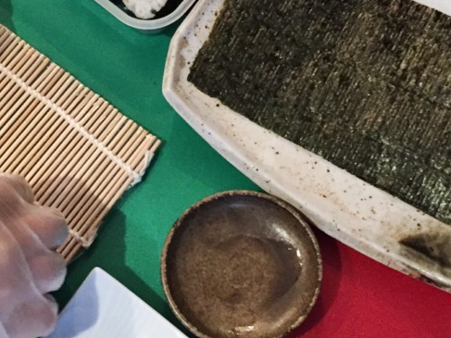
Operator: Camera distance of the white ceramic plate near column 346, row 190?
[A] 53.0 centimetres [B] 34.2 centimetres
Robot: A
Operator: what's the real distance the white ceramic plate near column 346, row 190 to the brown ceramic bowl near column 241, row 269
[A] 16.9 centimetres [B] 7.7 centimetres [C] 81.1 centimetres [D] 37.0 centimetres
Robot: B
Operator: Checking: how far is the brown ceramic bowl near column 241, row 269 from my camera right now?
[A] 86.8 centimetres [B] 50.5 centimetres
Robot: B
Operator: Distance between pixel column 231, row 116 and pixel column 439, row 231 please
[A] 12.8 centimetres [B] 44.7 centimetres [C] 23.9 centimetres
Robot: A
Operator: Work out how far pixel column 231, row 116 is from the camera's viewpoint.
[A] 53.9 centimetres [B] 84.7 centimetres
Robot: A
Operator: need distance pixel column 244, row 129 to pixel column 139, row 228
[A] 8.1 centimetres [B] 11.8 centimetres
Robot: A
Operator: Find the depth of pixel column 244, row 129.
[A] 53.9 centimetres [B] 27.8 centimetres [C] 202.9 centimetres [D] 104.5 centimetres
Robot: A
